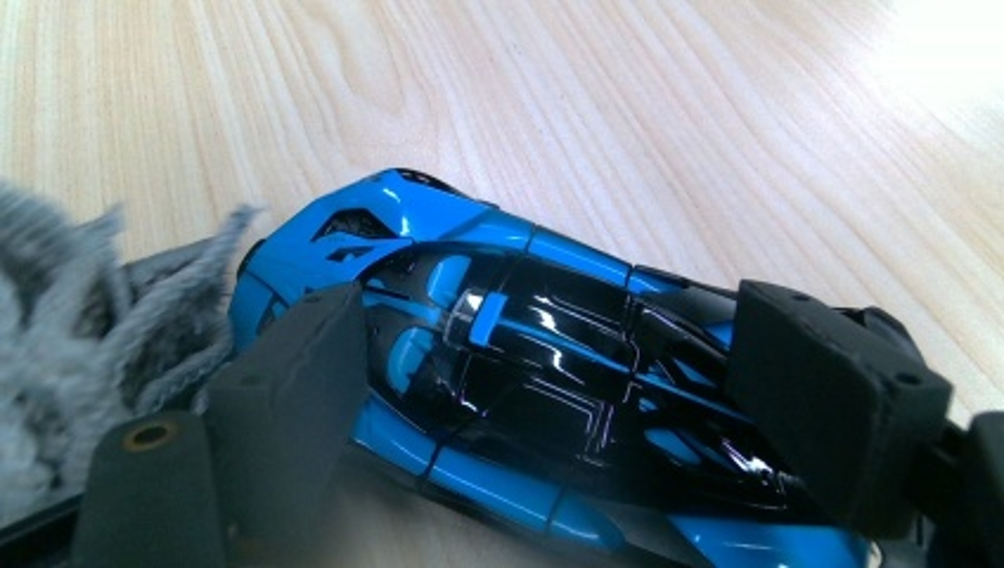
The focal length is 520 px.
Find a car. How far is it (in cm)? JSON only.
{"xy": [552, 415], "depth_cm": 8.7}
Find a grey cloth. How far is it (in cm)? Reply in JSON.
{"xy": [112, 327], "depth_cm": 10.6}
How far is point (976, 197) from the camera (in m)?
0.166
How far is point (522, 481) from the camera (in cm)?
8.6
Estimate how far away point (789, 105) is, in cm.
18.1
